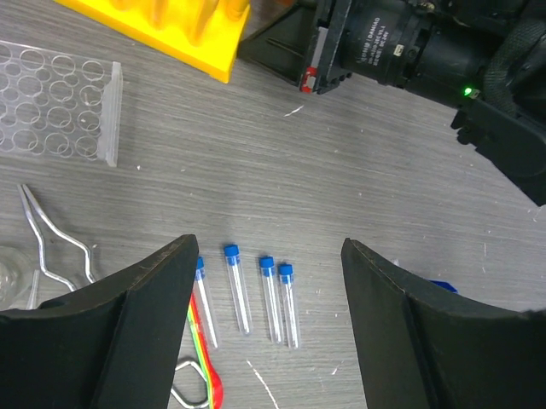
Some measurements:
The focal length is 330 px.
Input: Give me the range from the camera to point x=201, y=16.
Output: 26.8 centimeters or so.
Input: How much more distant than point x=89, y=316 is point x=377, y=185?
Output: Around 31.0 centimeters, I think.
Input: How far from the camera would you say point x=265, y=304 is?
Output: Looks like 31.9 centimeters.
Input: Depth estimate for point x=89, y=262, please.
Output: It's about 26.2 centimeters away.
